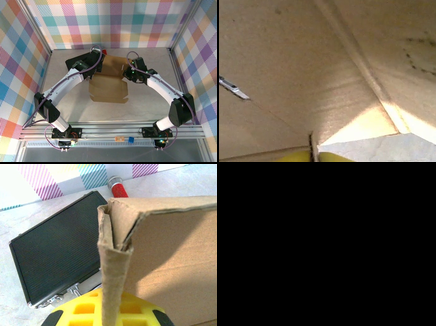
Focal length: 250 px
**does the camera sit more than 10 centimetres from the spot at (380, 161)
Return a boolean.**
True

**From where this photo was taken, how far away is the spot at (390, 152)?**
25.8 centimetres

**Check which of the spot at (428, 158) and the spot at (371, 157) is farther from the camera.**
The spot at (371, 157)

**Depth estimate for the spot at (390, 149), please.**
25.8 centimetres

